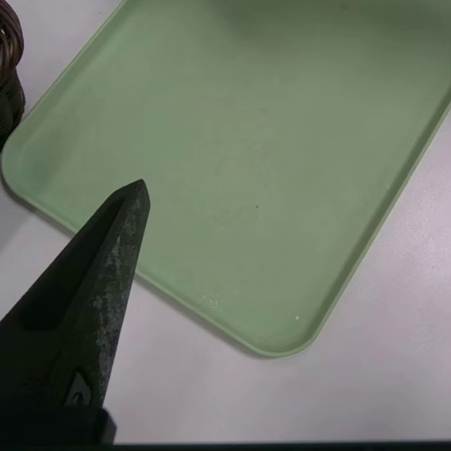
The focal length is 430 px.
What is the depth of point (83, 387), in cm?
7.7
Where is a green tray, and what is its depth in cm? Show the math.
Pixel: (256, 91)
Endpoints: (117, 8), (407, 179)
Size in the image = √((407 − 117)² + (179 − 8)²) = 337 px
Physical size ≈ 27.2 cm
Distance = focal length × physical size / size in the image = 430 × 27.2 / 337 = 34.7 cm
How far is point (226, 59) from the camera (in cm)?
35.3
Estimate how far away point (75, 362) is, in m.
0.074
